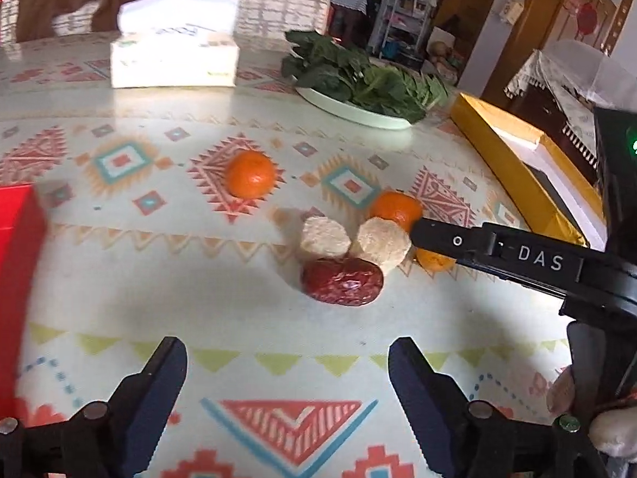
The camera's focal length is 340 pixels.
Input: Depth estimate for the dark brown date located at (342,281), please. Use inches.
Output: 6.6 inches.
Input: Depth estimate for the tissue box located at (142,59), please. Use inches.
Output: 11.1 inches.
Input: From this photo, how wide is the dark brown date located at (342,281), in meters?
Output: About 0.025 meters, judging by the image.
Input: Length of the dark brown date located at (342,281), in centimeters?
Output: Probably 4.4 centimeters.
